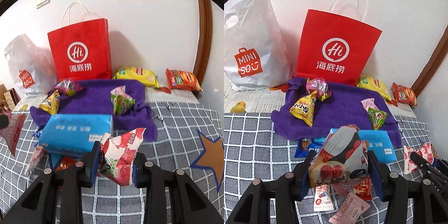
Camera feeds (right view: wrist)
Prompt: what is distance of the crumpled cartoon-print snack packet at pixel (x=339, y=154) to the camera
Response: The camera is 8.8 cm from the crumpled cartoon-print snack packet at pixel (x=339, y=154).

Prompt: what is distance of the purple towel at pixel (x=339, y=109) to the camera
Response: The camera is 37.1 cm from the purple towel at pixel (x=339, y=109).

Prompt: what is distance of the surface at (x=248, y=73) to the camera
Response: The camera is 27.1 cm from the surface at (x=248, y=73).

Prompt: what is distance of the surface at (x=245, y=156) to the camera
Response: The camera is 18.8 cm from the surface at (x=245, y=156).

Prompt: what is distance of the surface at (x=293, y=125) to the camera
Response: The camera is 24.2 cm from the surface at (x=293, y=125).

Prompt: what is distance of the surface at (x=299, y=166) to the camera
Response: The camera is 8.4 cm from the surface at (x=299, y=166).

